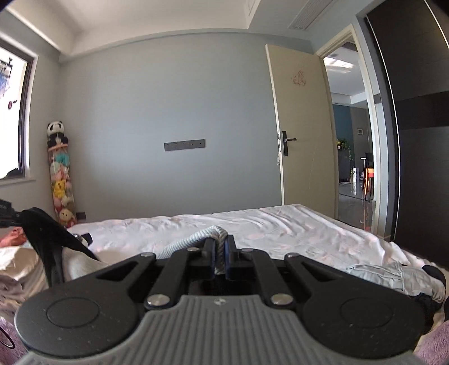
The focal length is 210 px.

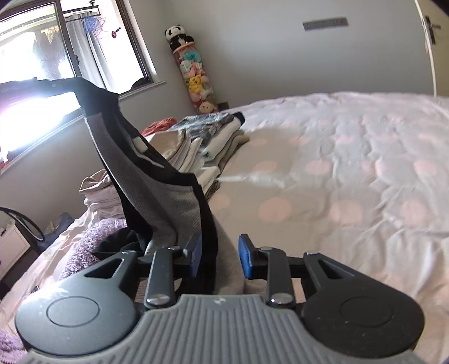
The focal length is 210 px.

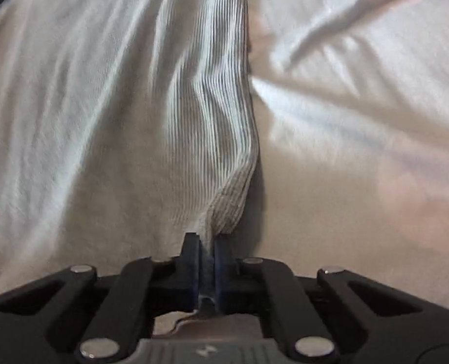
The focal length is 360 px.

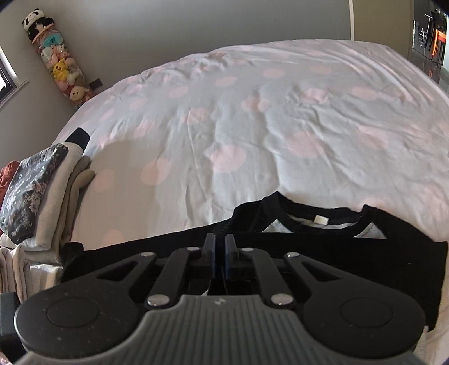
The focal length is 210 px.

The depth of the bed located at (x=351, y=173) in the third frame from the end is 0.44m.
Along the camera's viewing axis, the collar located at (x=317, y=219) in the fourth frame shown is 0.28m out.
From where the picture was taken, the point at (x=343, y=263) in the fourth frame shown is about 0.23m away.
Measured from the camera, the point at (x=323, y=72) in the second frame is 1.59m away.
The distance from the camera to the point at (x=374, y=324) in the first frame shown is 0.04m.
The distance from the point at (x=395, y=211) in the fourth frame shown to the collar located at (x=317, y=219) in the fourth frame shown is 0.14m.
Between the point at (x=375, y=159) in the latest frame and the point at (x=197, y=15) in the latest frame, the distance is 1.60m.
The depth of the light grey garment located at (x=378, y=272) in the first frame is 0.42m.
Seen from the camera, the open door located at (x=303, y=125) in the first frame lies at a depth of 2.10m.
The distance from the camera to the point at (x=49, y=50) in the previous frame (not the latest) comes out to 0.31m.
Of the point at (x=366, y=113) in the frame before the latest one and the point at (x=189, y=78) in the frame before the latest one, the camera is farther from the point at (x=189, y=78) in the frame before the latest one.
